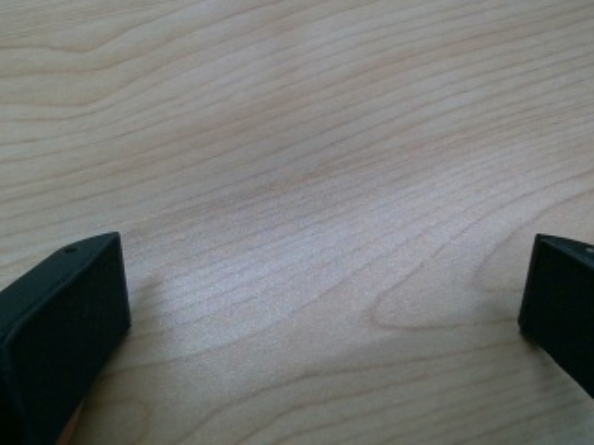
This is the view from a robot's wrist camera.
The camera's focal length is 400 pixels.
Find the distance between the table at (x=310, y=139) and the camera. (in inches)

Roughly 4.7 inches from the viewpoint.

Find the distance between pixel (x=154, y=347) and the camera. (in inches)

Roughly 3.7 inches from the viewpoint.

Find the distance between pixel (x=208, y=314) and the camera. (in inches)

Roughly 3.9 inches from the viewpoint.

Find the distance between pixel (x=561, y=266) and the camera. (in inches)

Roughly 3.0 inches from the viewpoint.

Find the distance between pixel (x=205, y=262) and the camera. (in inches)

Roughly 4.1 inches from the viewpoint.

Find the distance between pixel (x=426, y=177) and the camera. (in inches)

Roughly 4.5 inches from the viewpoint.

